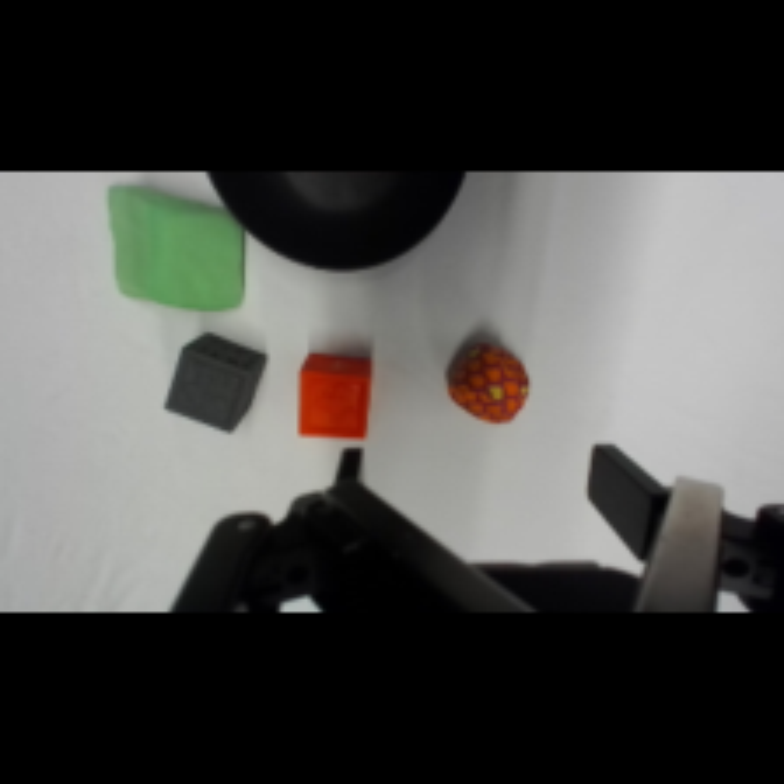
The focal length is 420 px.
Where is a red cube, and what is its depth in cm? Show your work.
Location: (334, 397)
Edge pixels: (302, 397), (369, 397)
Apparent size = 369 - 302 = 67 px
Actual size ≈ 5.3 cm
Distance from the camera = focal length · actual size / apparent size = 420 · 5.3 / 67 = 33.2 cm
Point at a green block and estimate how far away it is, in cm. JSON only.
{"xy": [176, 246], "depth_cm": 30.4}
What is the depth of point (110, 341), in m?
0.365
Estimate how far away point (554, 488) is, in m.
0.432
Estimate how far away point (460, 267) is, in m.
0.356
